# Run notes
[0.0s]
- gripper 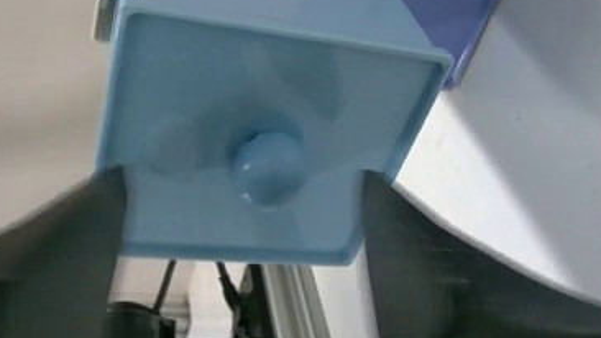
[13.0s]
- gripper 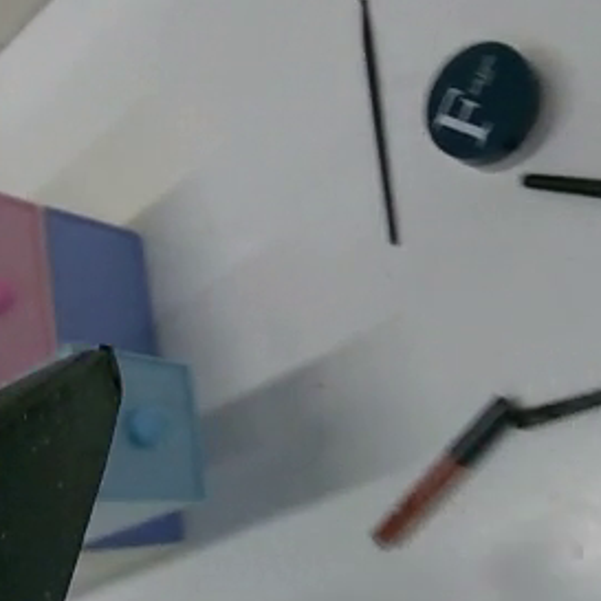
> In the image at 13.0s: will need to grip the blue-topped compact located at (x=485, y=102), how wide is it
Best guess: 2.5 inches.
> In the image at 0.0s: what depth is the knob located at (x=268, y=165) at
Looks like 5.9 inches.
